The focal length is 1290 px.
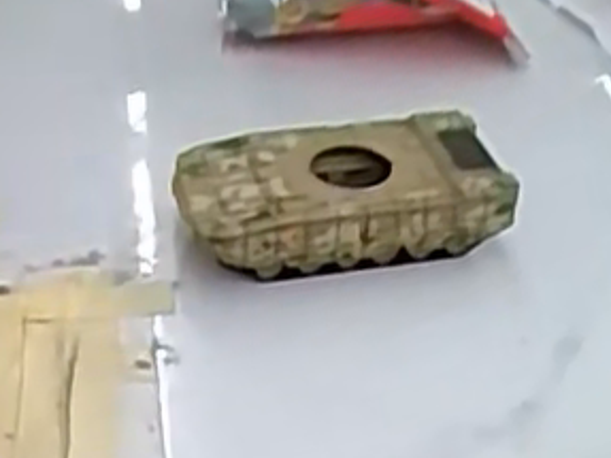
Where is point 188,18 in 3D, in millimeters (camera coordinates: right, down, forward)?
(-71, -128, 785)

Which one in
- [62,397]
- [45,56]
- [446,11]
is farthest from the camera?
[45,56]

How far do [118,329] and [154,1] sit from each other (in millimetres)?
431

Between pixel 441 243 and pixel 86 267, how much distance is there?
10.5cm

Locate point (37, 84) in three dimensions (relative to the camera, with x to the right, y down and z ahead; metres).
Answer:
(-0.175, -0.095, 0.847)

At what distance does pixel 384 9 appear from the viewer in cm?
49.2

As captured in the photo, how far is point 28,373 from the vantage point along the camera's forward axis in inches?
13.57

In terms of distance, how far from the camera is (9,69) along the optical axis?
828 mm

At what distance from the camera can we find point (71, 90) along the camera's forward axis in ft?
2.836

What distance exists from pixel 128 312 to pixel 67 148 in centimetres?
58.3

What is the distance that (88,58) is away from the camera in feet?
2.738

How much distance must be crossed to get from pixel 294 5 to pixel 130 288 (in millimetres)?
178

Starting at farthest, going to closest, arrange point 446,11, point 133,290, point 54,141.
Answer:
point 54,141 > point 446,11 > point 133,290

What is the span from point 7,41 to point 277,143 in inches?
17.31

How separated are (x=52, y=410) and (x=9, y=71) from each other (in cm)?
52.8

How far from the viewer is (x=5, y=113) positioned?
2.883 ft

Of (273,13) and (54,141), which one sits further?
(54,141)

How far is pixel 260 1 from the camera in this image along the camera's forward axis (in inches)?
20.88

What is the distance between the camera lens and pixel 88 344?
0.354 metres

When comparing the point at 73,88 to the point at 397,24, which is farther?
the point at 73,88

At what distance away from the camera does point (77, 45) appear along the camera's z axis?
2.662 ft

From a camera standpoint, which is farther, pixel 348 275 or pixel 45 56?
pixel 45 56

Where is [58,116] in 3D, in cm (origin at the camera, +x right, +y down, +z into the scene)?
(-17.0, -7.8, 89.1)
